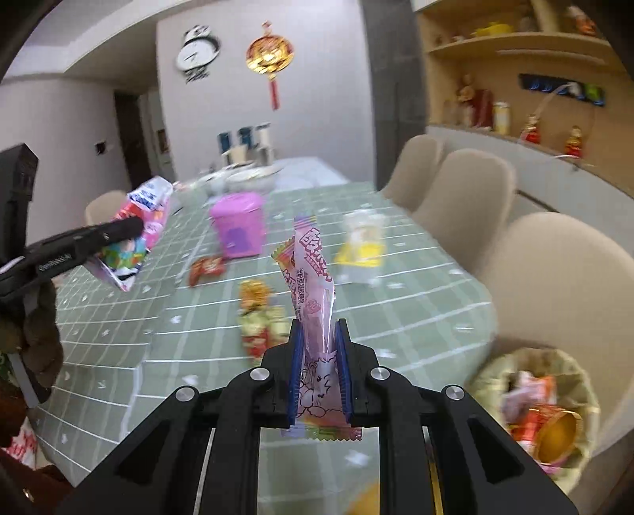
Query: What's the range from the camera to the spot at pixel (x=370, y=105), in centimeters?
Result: Roughly 176.5 cm from the viewpoint.
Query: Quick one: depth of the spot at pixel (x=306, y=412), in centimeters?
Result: Maybe 9.3 cm.
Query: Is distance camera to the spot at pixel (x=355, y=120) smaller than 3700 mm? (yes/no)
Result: yes
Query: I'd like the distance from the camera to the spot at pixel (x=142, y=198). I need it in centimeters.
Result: Its depth is about 16.8 cm.
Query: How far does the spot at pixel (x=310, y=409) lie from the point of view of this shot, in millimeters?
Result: Approximately 93 mm.
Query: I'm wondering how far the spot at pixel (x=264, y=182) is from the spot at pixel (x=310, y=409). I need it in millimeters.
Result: Around 658 mm.
